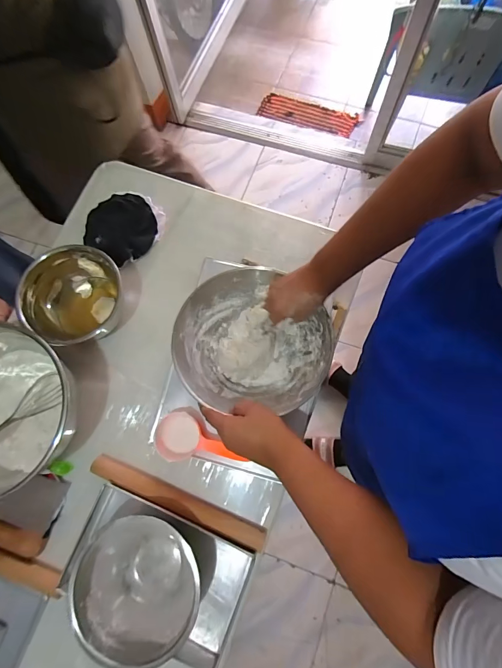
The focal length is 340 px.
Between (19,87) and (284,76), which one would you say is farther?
(284,76)

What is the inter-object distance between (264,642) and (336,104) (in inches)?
94.88

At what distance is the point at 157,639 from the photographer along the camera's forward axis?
0.474 m

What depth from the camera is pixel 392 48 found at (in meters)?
1.313

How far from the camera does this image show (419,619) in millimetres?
285

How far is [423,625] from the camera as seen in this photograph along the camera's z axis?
0.282m

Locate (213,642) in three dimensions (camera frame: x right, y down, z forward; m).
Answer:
(-0.055, 0.457, 0.510)

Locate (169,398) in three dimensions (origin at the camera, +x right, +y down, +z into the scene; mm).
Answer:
(-143, 113, 604)

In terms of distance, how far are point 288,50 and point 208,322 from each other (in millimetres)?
2272

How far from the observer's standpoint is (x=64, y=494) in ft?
1.903

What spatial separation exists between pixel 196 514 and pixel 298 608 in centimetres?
90.0

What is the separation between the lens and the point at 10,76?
61.6cm

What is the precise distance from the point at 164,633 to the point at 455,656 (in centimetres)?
39.7

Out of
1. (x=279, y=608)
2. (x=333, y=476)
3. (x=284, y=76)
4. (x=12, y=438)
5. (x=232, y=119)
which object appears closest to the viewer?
(x=333, y=476)

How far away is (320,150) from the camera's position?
1.581 m

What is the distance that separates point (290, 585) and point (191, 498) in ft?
2.778

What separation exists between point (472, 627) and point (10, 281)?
36.88 inches

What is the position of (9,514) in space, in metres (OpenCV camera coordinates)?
(-0.390, 0.292, 0.556)

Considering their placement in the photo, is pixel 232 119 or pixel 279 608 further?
pixel 232 119

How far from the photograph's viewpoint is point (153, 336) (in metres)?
0.635

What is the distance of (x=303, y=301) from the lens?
0.480 m

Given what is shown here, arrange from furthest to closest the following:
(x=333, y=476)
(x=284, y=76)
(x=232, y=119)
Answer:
1. (x=284, y=76)
2. (x=232, y=119)
3. (x=333, y=476)

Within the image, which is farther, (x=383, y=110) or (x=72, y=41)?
(x=383, y=110)
